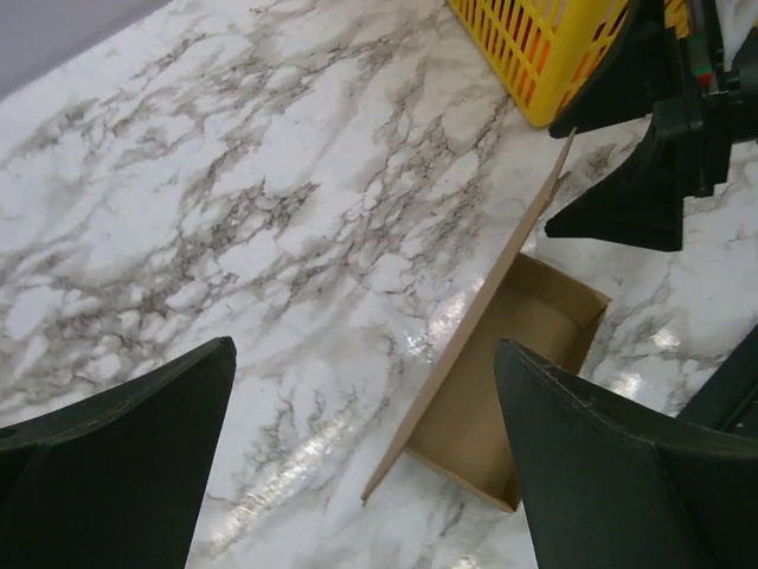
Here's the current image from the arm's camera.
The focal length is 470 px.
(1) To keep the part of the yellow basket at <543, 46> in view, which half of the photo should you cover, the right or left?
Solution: Left.
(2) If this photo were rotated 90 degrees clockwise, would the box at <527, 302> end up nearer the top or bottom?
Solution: Bottom.
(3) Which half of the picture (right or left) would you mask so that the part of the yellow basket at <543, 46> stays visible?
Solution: Left.
